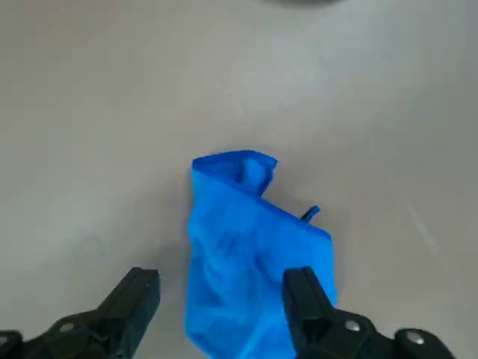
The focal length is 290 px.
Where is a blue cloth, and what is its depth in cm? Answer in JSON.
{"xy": [246, 241], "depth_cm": 23.1}
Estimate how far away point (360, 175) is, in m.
0.264
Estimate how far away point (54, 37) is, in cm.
24.4
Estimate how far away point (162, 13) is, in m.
0.243
